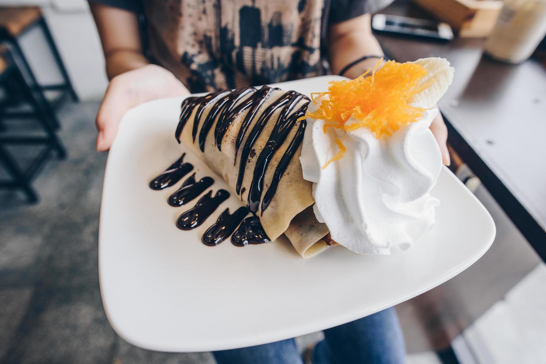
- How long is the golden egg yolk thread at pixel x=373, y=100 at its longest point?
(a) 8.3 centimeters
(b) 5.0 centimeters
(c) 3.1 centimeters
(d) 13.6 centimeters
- a
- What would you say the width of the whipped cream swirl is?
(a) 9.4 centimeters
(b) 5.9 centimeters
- a
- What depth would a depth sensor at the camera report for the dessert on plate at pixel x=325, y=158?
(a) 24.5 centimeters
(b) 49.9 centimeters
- a
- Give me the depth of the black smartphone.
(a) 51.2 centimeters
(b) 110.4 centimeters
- a
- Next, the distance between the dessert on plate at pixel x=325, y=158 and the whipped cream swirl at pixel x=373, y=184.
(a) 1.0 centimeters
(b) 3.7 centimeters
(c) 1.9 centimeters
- b
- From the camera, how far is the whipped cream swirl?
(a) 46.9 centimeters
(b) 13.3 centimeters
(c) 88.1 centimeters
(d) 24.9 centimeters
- d
